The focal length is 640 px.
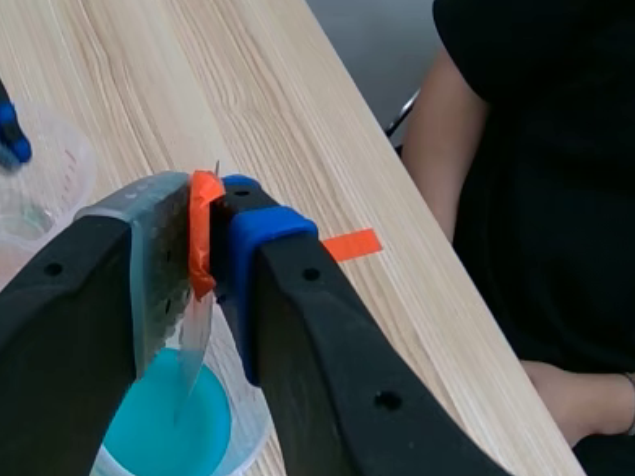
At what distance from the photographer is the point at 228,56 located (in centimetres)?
54.5

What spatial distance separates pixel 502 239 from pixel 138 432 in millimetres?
429

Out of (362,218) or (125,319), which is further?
(362,218)

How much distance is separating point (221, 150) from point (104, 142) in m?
0.09

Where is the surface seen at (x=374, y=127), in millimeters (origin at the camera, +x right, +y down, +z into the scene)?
(50, -99, 570)

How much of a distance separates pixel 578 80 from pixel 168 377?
1.517 feet

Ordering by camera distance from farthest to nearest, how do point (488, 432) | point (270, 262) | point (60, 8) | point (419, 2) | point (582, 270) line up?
point (419, 2), point (582, 270), point (60, 8), point (488, 432), point (270, 262)

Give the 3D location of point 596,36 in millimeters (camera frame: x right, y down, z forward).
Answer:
(252, -183, 582)

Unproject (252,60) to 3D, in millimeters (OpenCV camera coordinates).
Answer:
(-58, -157, 553)

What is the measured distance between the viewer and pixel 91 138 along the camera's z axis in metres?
0.45

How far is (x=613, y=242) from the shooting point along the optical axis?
24.11 inches

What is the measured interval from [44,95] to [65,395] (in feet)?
1.39

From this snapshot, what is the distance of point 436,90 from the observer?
0.70m

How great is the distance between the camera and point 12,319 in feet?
0.24

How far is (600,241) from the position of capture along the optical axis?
616 millimetres

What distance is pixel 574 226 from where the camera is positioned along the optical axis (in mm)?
623

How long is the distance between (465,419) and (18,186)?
1.127 ft

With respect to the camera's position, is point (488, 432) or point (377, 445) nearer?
point (377, 445)

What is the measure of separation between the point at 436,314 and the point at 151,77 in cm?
29.1

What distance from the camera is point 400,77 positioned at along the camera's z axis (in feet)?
3.31

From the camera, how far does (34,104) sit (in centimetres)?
34.9

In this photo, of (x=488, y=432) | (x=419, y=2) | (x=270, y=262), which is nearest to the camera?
(x=270, y=262)

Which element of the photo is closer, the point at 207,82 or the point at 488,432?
the point at 488,432
